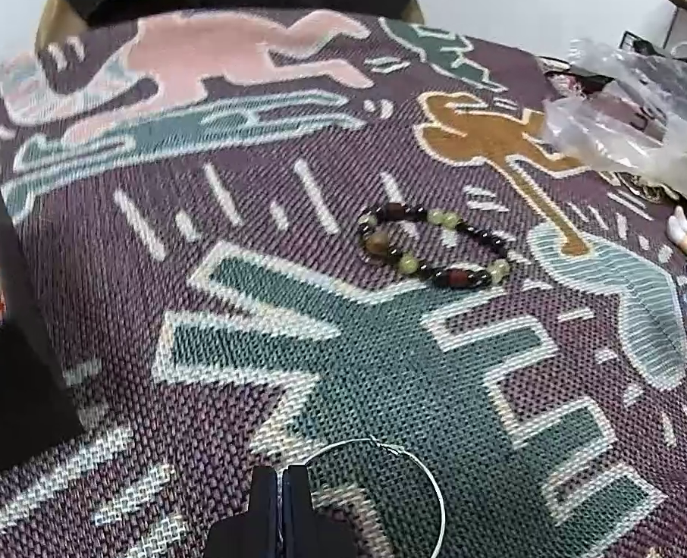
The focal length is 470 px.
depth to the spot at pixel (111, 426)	13.1cm
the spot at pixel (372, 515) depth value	12.6cm
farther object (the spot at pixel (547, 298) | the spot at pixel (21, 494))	the spot at pixel (547, 298)
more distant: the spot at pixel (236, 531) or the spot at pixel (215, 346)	the spot at pixel (215, 346)
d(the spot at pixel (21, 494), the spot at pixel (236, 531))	8.2cm
